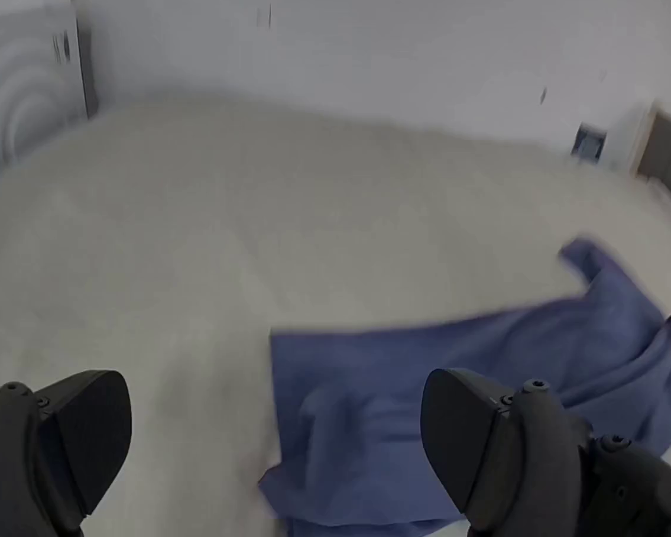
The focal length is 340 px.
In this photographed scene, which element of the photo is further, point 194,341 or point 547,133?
point 547,133

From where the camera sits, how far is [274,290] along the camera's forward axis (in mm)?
356

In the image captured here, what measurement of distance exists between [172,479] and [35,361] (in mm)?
173

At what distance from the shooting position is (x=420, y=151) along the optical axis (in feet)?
2.67

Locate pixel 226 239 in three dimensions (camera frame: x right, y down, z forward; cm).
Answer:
(-13.7, -3.5, 40.6)

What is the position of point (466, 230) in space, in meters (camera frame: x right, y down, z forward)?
(0.215, -0.056, 0.523)

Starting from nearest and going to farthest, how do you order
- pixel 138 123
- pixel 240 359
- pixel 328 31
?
pixel 240 359 → pixel 138 123 → pixel 328 31

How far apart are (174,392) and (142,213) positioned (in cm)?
28.1

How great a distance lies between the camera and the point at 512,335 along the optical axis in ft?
1.17

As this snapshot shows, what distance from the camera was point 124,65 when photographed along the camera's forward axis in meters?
0.83

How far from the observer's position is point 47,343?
0.24 meters

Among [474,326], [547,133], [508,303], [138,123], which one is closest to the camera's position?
[474,326]

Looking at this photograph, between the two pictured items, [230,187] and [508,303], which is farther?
[230,187]

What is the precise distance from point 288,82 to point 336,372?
36.71 inches

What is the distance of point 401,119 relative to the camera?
1015mm

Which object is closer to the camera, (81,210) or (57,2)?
(81,210)

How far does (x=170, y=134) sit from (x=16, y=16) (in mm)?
542

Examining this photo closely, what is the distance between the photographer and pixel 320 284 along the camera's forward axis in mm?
376

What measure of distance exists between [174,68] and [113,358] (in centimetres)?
101.0

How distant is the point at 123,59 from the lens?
2.699ft

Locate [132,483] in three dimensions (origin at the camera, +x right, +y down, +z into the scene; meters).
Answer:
(-0.135, 0.164, 0.183)

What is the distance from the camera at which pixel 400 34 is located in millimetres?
845

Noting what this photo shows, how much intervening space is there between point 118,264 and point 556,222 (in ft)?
2.54
